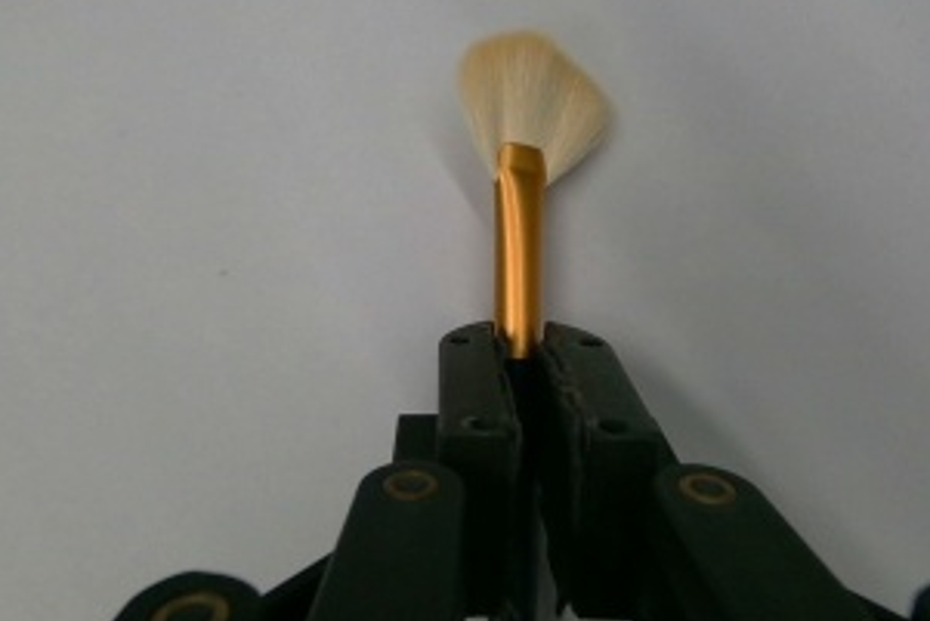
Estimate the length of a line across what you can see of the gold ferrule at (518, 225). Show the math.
Actual size ≈ 3.0 cm
Endpoints: (513, 356), (522, 147)
Size in pixels = √((522 − 513)² + (356 − 147)²) = 209 px
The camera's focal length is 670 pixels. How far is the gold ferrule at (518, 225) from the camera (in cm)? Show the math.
Distance from the camera = focal length × actual size / size in pixels = 670 × 3.0 / 209 = 9.6 cm
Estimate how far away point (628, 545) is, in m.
0.07
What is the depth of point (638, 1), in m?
0.12
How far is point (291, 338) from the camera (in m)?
0.12
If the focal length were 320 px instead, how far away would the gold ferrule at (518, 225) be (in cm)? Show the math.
Distance from the camera = focal length × actual size / size in pixels = 320 × 3.0 / 209 = 4.6 cm
